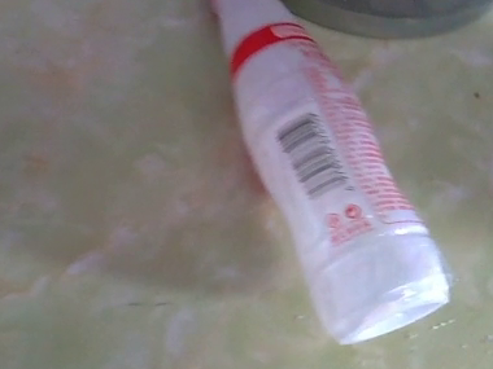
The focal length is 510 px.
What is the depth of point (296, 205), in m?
0.20
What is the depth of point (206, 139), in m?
0.26
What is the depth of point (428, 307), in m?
0.21
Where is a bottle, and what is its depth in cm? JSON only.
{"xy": [371, 260], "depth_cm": 18.7}
